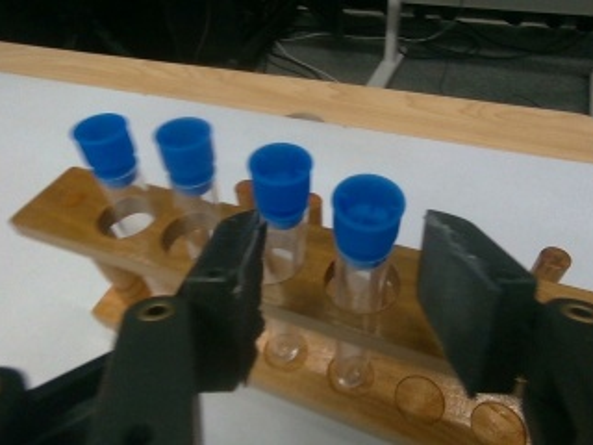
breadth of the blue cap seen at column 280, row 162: 0.014 m
